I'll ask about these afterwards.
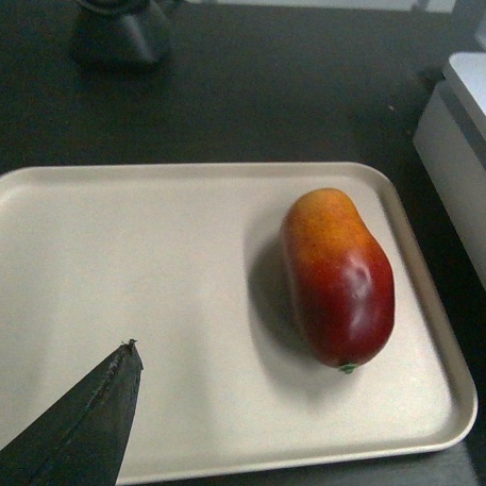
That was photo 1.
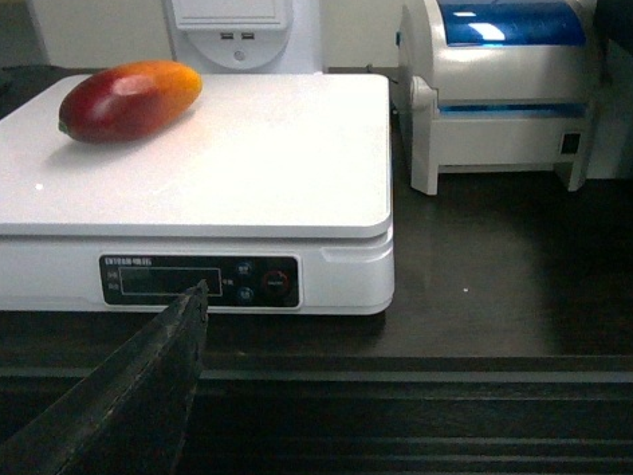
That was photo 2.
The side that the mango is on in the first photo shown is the right.
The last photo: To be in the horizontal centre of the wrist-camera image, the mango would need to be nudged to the right.
